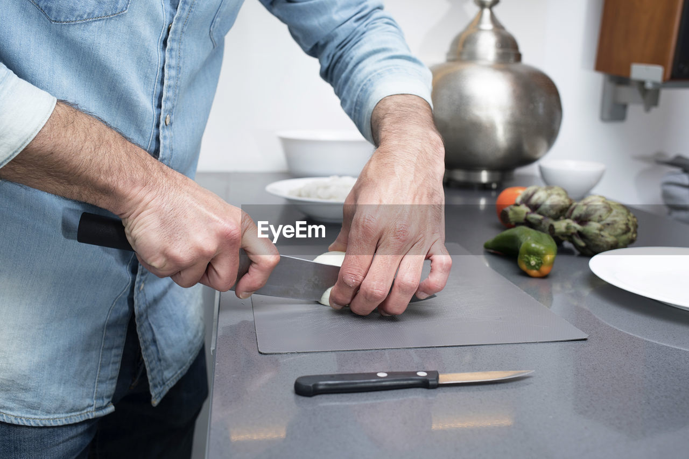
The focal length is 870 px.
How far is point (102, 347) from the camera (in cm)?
97.1
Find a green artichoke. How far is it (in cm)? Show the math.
Pixel: (596, 225)
Edge pixels: (548, 226), (638, 225)
Size in the image = √((638 - 548)² + (226 - 225)²) = 90 px
Physical size ≈ 11.3 cm
Distance from the camera = focal length × physical size / size in the image = 870 × 11.3 / 90 = 109.2 cm
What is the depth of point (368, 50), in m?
1.097
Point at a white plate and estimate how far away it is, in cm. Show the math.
Pixel: (308, 203)
Edge pixels: (273, 182), (342, 217)
Size in the image = √((342 - 273)² + (217 - 182)²) = 77 px
Physical size ≈ 10.8 cm
Distance from the camera = focal length × physical size / size in the image = 870 × 10.8 / 77 = 122.0 cm
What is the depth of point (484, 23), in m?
1.466
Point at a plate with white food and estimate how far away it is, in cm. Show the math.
Pixel: (315, 195)
Edge pixels: (265, 189), (344, 198)
Size in the image = √((344 - 265)² + (198 - 189)²) = 80 px
Physical size ≈ 11.2 cm
Distance from the camera = focal length × physical size / size in the image = 870 × 11.2 / 80 = 121.8 cm
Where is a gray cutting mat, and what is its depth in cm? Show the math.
Pixel: (420, 323)
Edge pixels: (258, 329), (585, 334)
Size in the image = √((585 - 258)² + (334 - 329)²) = 327 px
Physical size ≈ 33.5 cm
Distance from the camera = focal length × physical size / size in the image = 870 × 33.5 / 327 = 89.1 cm
